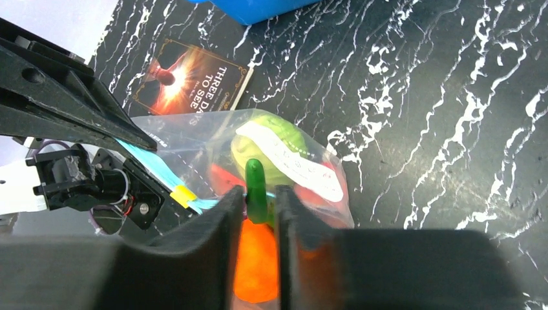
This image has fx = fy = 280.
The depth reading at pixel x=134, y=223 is 50.5 cm.
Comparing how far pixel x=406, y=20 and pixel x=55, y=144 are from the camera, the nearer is pixel x=406, y=20.
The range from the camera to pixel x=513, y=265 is 30.5 cm.
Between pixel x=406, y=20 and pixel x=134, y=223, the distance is 54.5 cm.
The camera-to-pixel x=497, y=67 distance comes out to 33.4 cm.
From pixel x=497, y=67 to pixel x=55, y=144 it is 64.7 cm.
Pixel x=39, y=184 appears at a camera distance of 38.0 cm.
